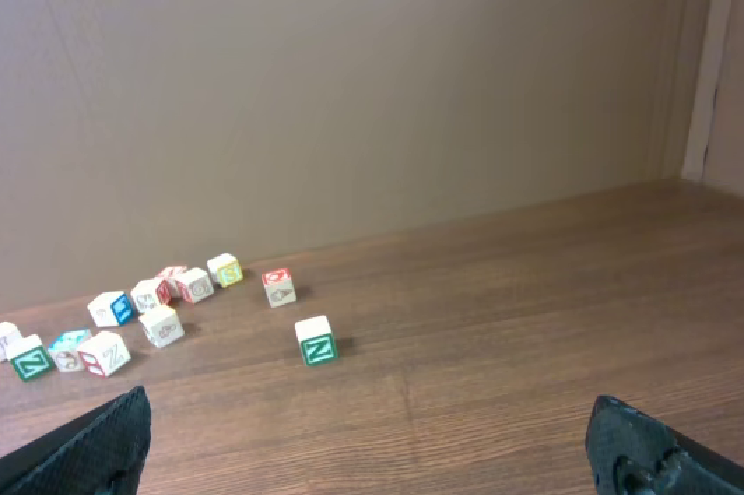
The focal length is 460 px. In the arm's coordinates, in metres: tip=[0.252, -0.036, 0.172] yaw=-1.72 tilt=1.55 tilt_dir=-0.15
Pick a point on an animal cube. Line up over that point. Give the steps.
Animal cube: pixel (312, 329)
Where the gripper would land: below the image
Offset right in the image: about -0.077 m
Offset up in the image: about 0.265 m
Image right, in the arm's axes = (cos(yaw), sin(yaw)) = (cos(-1.72), sin(-1.72)) = (-0.149, -0.989)
Image up, in the arm's axes = (-sin(yaw), cos(yaw)) = (0.989, -0.149)
Move = offset right * image right + offset up * image up = -0.077 * (-0.149, -0.989) + 0.265 * (0.989, -0.149) = (0.274, 0.037) m
New position = tip + move = (0.252, -0.036) + (0.274, 0.037) = (0.526, 0.001) m
Length of the move = sqrt(0.274^2 + 0.037^2) = 0.276 m
Lined up before moving (within 0.02 m)? 0.276 >= 0.02, so no
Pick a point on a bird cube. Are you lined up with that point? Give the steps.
Bird cube: pixel (104, 354)
Where the gripper would land: below the image
Offset right in the image: about -0.286 m
Offset up in the image: about 0.276 m
Image right, in the arm's axes = (cos(yaw), sin(yaw)) = (cos(-1.72), sin(-1.72)) = (-0.149, -0.989)
Image up, in the arm's axes = (-sin(yaw), cos(yaw)) = (0.989, -0.149)
Move = offset right * image right + offset up * image up = -0.286 * (-0.149, -0.989) + 0.276 * (0.989, -0.149) = (0.316, 0.242) m
New position = tip + move = (0.252, -0.036) + (0.316, 0.242) = (0.568, 0.206) m
Length of the move = sqrt(0.316^2 + 0.242^2) = 0.398 m
Lined up (within 0.02 m)? 0.398 >= 0.02, so no
